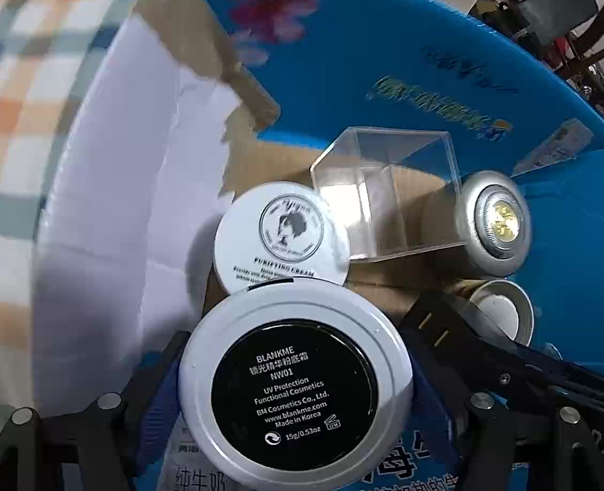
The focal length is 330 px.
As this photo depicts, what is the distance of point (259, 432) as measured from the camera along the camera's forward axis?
84mm

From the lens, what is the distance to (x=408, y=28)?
0.451 feet

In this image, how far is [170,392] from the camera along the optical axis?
0.276ft

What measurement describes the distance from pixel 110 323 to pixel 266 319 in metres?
0.077

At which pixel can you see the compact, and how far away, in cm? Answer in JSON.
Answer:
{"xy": [297, 391], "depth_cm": 8.8}

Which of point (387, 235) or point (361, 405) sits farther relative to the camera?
point (387, 235)

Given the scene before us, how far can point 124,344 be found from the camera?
13.4 cm

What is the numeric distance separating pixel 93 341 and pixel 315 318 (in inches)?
3.42

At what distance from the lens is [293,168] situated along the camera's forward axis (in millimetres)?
212

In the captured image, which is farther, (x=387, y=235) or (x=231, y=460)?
(x=387, y=235)

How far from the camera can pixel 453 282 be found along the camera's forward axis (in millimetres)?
228

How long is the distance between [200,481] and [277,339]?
0.088 meters

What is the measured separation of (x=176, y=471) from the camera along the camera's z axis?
4.47 inches

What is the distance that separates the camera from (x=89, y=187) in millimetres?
93

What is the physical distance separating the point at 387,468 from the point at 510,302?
14.6 cm

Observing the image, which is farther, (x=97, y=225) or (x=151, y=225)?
(x=151, y=225)

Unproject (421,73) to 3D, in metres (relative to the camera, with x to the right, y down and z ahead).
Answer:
(0.069, -0.099, 0.162)

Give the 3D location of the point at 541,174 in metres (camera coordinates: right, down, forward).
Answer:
(0.205, -0.060, 0.222)
